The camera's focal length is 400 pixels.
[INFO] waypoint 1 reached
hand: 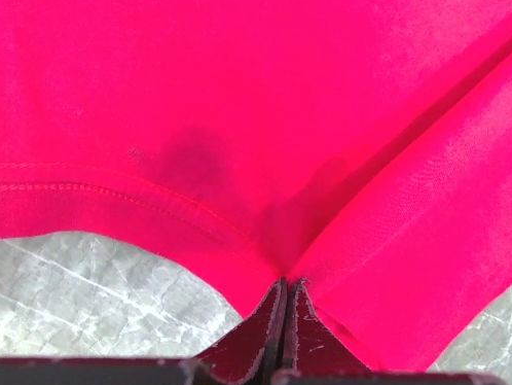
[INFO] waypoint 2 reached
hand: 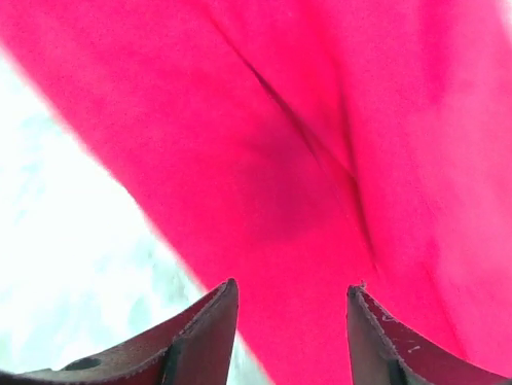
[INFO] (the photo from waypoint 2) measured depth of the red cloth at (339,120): 20.8 centimetres.
